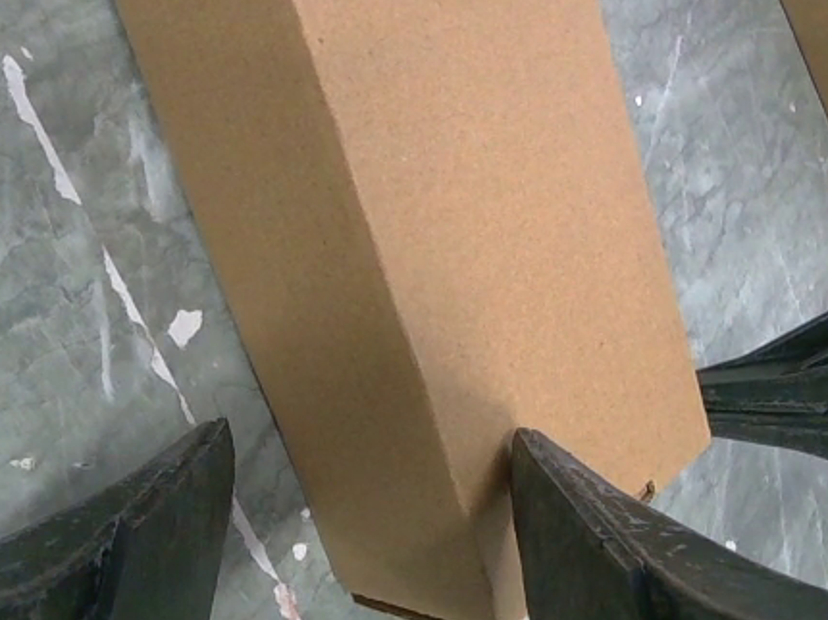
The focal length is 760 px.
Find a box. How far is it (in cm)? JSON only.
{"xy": [376, 68], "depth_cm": 13.7}
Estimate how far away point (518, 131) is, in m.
0.16
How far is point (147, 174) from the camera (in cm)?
16.3
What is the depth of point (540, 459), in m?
0.13
